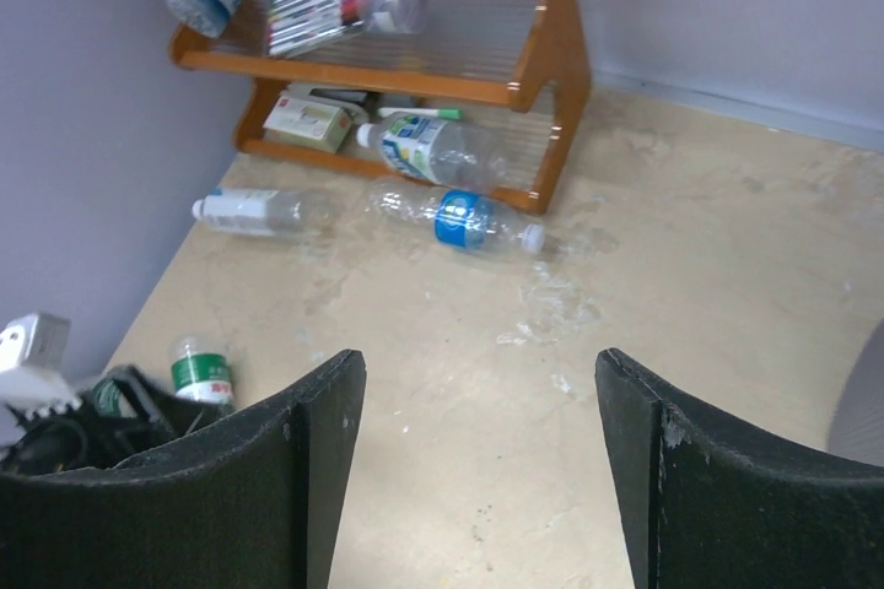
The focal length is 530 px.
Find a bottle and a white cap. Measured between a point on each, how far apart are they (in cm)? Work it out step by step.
Bottle: at (441, 150), depth ≈ 59.0 cm
White cap: at (534, 236), depth ≈ 56.8 cm
Difference across the image ≈ 14.1 cm
Depth difference = 59.0 - 56.8 = 2.2 cm
Distance = sqrt(difference across the image^2 + depth difference^2) = sqrt(14.1^2 + 2.2^2) = 14.3 cm
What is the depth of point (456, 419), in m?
0.58
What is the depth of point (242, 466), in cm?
7.4
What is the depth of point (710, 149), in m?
0.58
